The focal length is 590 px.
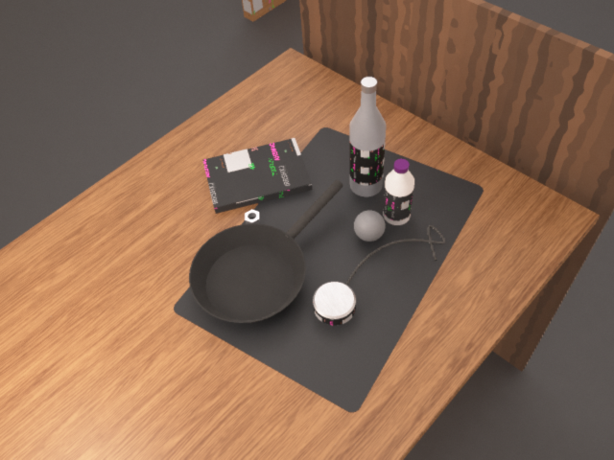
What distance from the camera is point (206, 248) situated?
1.262 meters

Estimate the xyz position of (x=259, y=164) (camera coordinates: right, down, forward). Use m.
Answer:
(-0.114, -0.157, 1.419)

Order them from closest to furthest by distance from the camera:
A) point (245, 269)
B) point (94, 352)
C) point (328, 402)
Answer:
point (328, 402) → point (94, 352) → point (245, 269)

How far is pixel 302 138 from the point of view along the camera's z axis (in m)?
1.495

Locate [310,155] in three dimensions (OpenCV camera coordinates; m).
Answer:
(0.008, -0.182, 1.456)

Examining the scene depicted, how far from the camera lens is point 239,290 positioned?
1232mm

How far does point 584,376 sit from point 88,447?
166.6 centimetres

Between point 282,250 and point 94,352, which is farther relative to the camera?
point 282,250

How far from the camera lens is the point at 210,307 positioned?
1198 millimetres

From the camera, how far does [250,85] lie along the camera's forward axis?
162.9cm

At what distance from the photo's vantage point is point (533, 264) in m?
1.233

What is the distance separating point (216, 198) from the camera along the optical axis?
1362 millimetres

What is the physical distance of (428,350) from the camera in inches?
44.62

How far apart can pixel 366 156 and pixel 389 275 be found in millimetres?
256

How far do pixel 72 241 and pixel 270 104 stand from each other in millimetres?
609

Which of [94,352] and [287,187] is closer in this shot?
[94,352]

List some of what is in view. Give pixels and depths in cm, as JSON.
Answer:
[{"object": "book", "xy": [256, 175], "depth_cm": 139.7}, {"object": "ball", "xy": [369, 225], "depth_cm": 124.2}, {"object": "bottle", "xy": [398, 194], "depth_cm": 122.8}]

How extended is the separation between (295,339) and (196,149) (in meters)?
0.593
